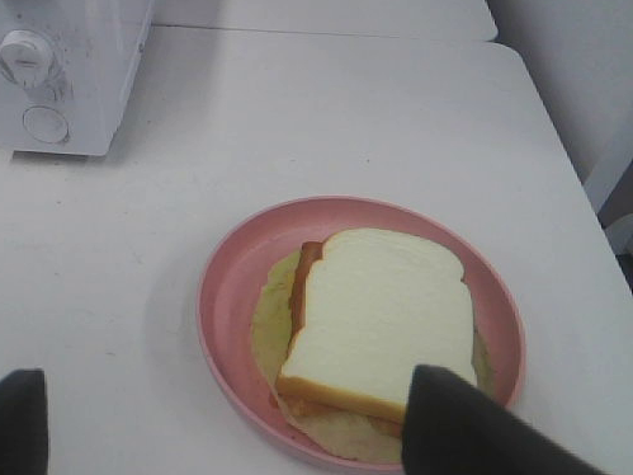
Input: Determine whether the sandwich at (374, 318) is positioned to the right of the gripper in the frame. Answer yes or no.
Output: Yes.
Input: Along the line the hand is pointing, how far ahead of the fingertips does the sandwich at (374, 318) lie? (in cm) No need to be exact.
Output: 24 cm.
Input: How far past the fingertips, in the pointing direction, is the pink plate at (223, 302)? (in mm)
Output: 296 mm.
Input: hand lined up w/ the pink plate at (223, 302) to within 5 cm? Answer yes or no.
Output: No.
